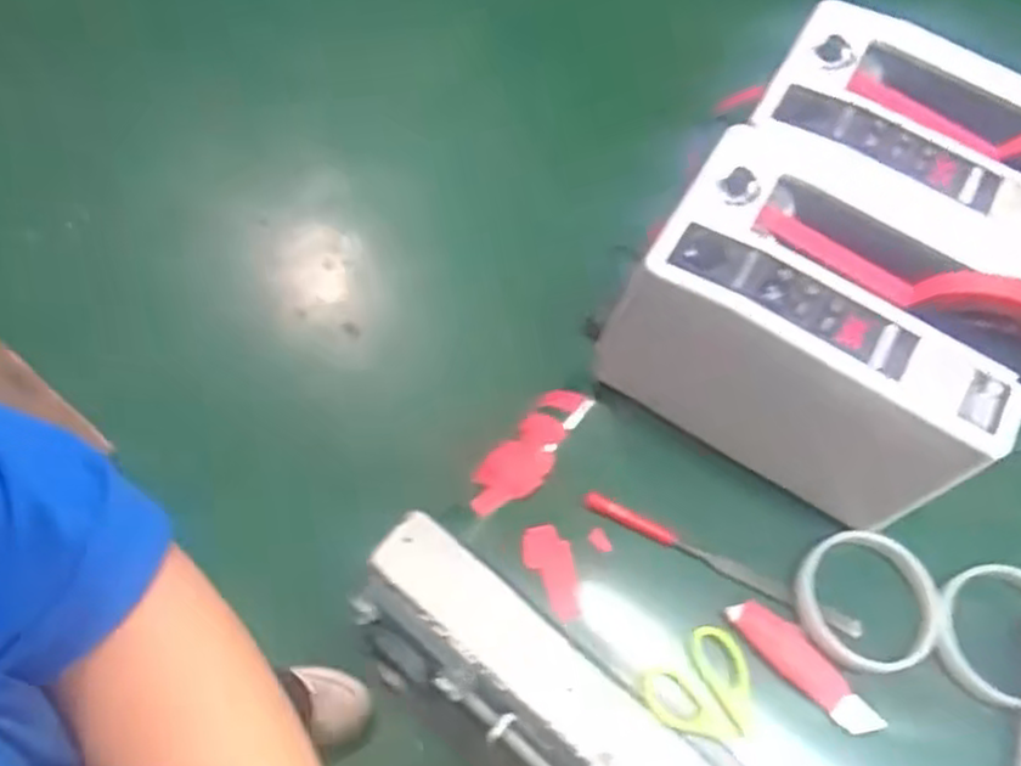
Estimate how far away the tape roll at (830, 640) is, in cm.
55.1
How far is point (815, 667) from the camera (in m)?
0.53
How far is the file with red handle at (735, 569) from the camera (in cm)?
56.3
